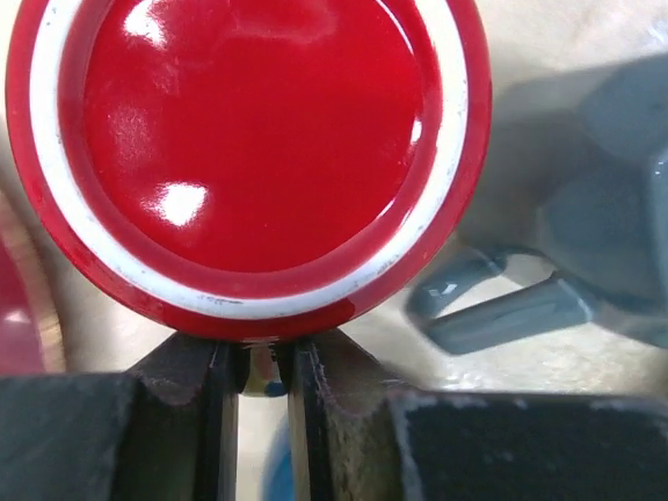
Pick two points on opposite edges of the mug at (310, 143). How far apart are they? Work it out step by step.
True span ~ 8.2 cm
Endpoints: (12, 143), (485, 143)
Span in the image = 485 - 12 = 473 px
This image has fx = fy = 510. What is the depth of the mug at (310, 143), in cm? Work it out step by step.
Distance = focal length * true span / span in the image = 510 * 8.2 / 473 = 8.8 cm
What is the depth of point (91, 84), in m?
0.089
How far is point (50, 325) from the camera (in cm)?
20.7
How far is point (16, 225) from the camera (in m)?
0.206
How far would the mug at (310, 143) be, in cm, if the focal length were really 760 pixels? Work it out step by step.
Distance = focal length * true span / span in the image = 760 * 8.2 / 473 = 13.2 cm
